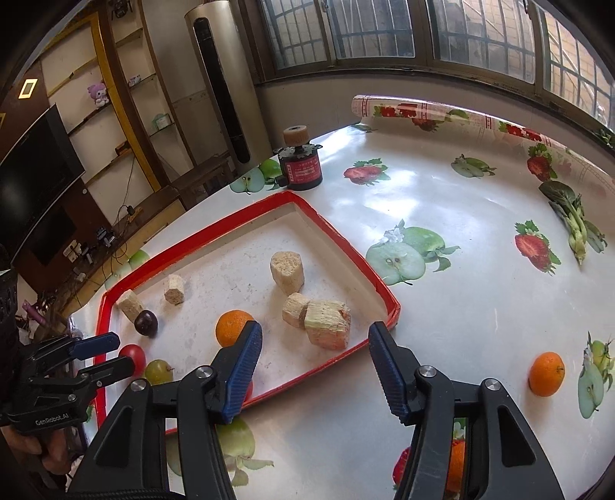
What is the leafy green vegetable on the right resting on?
The leafy green vegetable is lying on the table's printed covering.

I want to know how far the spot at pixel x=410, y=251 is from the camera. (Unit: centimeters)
Roughly 22.5 cm from the viewpoint.

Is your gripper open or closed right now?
It is open.

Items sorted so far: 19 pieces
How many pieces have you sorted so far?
I have sorted 19 pieces so far.

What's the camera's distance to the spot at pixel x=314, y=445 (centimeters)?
12.8 cm from the camera.

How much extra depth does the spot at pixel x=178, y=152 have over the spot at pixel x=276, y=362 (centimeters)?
Close to 141.6 cm.

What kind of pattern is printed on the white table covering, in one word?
Fruit

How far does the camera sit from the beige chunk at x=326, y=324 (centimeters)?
Close to 15.5 cm.

